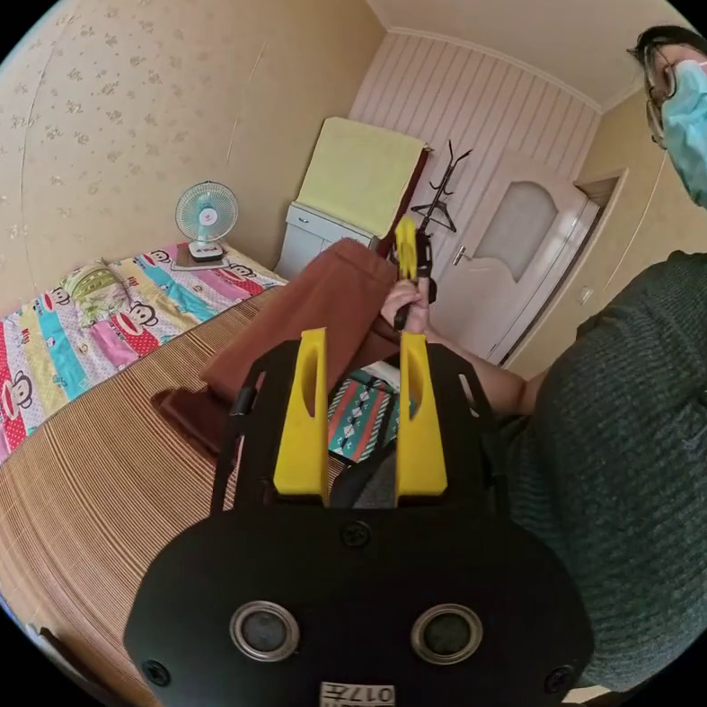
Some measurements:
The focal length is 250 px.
**I'd like the distance from the camera to the surface at (481,138). Measure in feet. Return JSON.**
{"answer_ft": 7.5}

**If you measured from the camera, would the surface at (245,190) or the surface at (229,293) be closer? Return JSON.**
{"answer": "surface at (229,293)"}

**Can you tell how far the surface at (177,490) is from the camera (feet)? Return JSON.**
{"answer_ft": 2.3}

**Could you estimate how far the surface at (258,154) is from the camera (feet)? Return JSON.**
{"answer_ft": 6.5}

**If I'm looking through this camera, how far away is the surface at (219,168) (feet)? Return JSON.**
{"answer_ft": 5.7}

